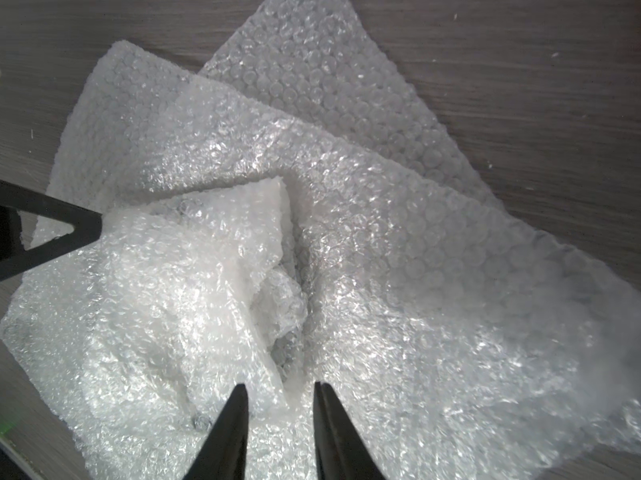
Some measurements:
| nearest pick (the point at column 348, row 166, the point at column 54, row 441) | the point at column 348, row 166 |
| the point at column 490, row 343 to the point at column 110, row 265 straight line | 23.4 cm |
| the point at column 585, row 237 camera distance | 14.7 cm |
